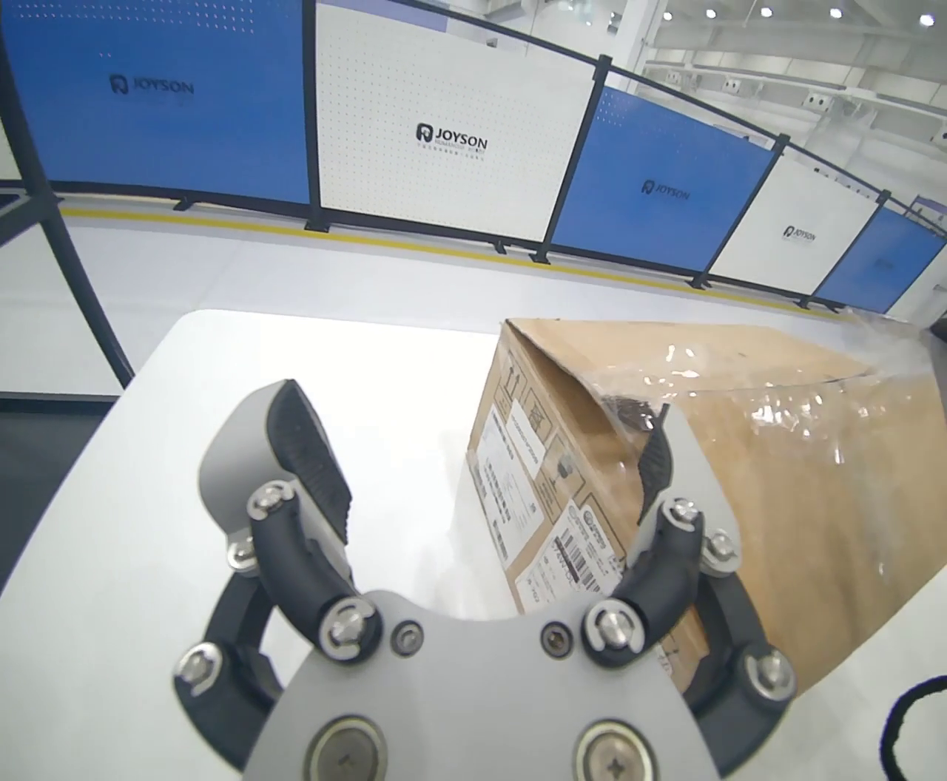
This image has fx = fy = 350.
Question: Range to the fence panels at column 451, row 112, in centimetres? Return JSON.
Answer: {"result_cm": 187.2}

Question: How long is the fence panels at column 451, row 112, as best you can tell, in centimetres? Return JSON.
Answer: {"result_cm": 146.1}

